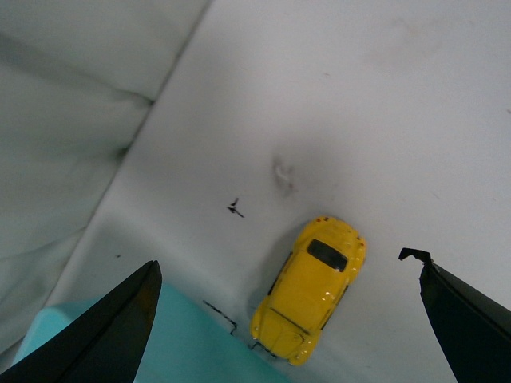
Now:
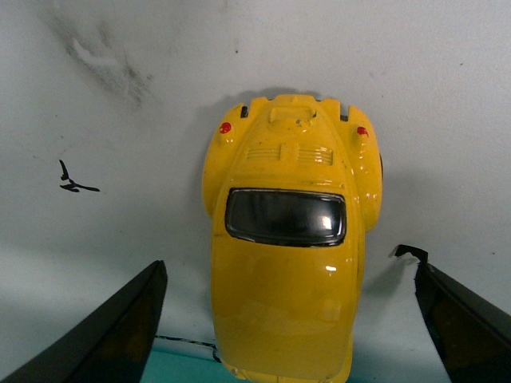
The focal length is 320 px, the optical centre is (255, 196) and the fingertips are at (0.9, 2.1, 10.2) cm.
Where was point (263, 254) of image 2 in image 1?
[315, 262]
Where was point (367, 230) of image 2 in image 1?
[349, 282]
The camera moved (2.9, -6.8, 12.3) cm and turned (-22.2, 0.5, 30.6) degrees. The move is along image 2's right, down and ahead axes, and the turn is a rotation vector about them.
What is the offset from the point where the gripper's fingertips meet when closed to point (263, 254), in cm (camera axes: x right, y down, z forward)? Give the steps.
Match in image 1: (315, 262)
Lens distortion: small
With the camera's turn undone = (315, 262) rotated by (22.2, -0.5, -30.6) degrees = (306, 102)
Parallax in y = 102 − 254 = -152 px
Pixels from centre = 102 − 196 = -94 px
Depth = (focal length × move down − pixels from centre × move ahead) ÷ parallax = (320 × (-6.8) − (-94) × 12.3) ÷ (-152) = (-2176 − (-1156.2)) ÷ (-152) = -1019.8 ÷ (-152) = 6.7 cm
Right of the camera = (x − centre x) × depth ÷ focal length = (263 − 255) × 6.7 ÷ 320 = 0.2 cm
Down from the camera = (y − centre y) × depth ÷ focal length = (254 − 196) × 6.7 ÷ 320 = 1.2 cm
Offset = (right, down, depth) − fingertips = (0.2, 1.2, 6.7) − (0.9, 2.1, 10.2) = (-0.7, -0.9, -3.5) cm
Between the fingers? no
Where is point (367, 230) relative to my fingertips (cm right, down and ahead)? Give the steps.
Match in image 1: (349, 282)
Lens distortion: small
With the camera's turn undone = (349, 282) rotated by (22.2, -0.5, -30.6) degrees = (344, 103)
Parallax in y = 103 − 230 = -127 px
Pixels from centre = 103 − 196 = -93 px
Depth = (focal length × move down − pixels from centre × move ahead) ÷ parallax = (320 × (-6.8) − (-93) × 12.3) ÷ (-127) = (-2176 − (-1143.9)) ÷ (-127) = -1032.1 ÷ (-127) = 8.1 cm
Right of the camera = (x − centre x) × depth ÷ focal length = (367 − 255) × 8.1 ÷ 320 = 2.8 cm
Down from the camera = (y − centre y) × depth ÷ focal length = (230 − 196) × 8.1 ÷ 320 = 0.9 cm
Offset = (right, down, depth) − fingertips = (2.8, 0.9, 8.1) − (0.9, 2.1, 10.2) = (1.9, -1.2, -2.1) cm
Between the fingers? no
